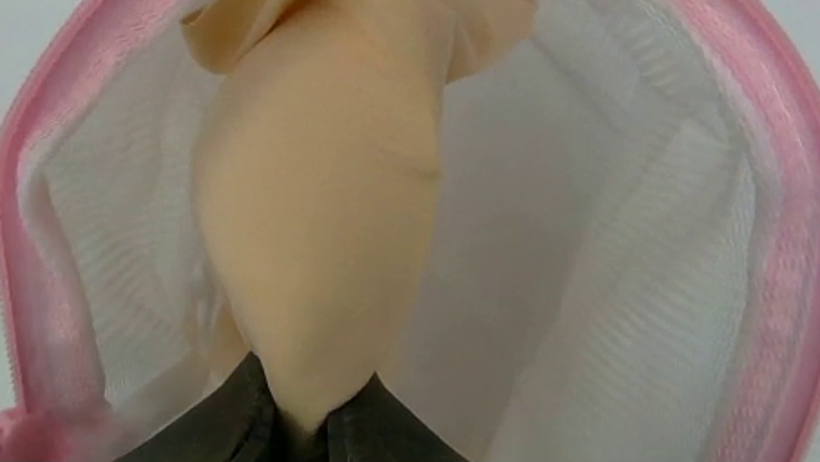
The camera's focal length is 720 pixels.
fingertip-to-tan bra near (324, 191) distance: 1.8 inches
